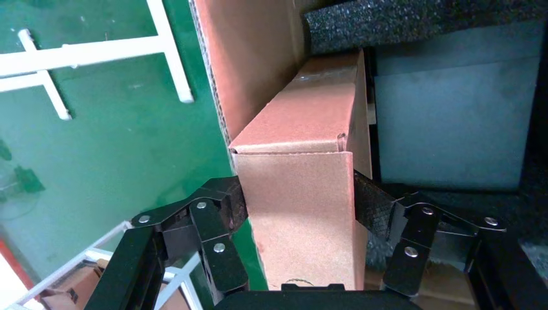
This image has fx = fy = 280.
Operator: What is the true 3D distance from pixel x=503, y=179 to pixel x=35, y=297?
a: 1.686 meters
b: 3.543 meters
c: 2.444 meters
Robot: a
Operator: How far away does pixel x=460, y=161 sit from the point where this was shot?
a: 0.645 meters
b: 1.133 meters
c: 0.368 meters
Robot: c
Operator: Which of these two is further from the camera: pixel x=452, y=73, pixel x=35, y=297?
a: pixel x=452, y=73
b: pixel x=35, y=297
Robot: b
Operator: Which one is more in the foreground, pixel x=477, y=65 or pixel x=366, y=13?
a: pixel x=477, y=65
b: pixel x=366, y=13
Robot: b
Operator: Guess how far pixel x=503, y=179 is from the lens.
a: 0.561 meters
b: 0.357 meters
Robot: b
